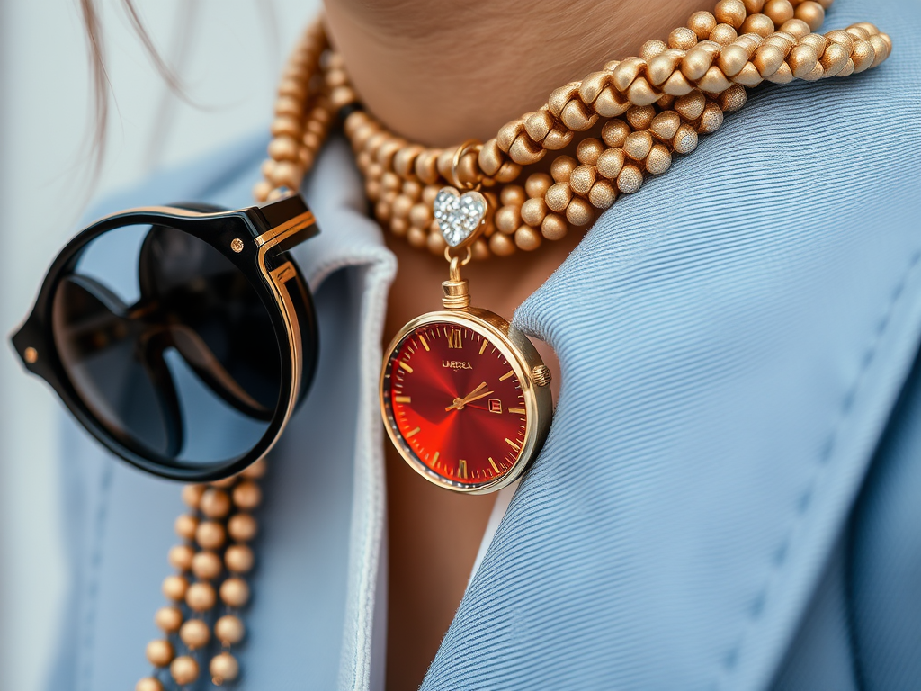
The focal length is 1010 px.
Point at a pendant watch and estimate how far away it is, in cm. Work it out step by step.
Location: (465, 377)
Endpoints: (460, 148), (473, 493)
Span in the image = √((473 - 460)² + (493 - 148)²) = 345 px
Physical span ≈ 8.1 cm
Depth = focal length × physical span / span in the image = 1010 × 8.1 / 345 = 23.7 cm
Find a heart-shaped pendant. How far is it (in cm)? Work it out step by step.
Location: (459, 215)
Endpoints: (458, 246), (459, 192)
Span in the image = √((459 - 458)² + (246 - 192)²) = 54 px
Physical span ≈ 1.3 cm
Depth = focal length × physical span / span in the image = 1010 × 1.3 / 54 = 24.3 cm
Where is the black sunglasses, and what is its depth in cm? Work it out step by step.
Location: (181, 333)
Endpoints: (45, 380), (308, 289)
Span in the image = √((308 - 45)² + (380 - 289)²) = 278 px
Physical span ≈ 8.0 cm
Depth = focal length × physical span / span in the image = 1010 × 8.0 / 278 = 29.1 cm
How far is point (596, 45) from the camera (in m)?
0.24
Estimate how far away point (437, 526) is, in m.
0.27
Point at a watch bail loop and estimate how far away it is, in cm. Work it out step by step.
Location: (456, 282)
Endpoints: (455, 309), (457, 256)
Span in the image = √((457 - 455)² + (309 - 256)²) = 53 px
Physical span ≈ 1.2 cm
Depth = focal length × physical span / span in the image = 1010 × 1.2 / 53 = 22.9 cm
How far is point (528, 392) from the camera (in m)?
0.22
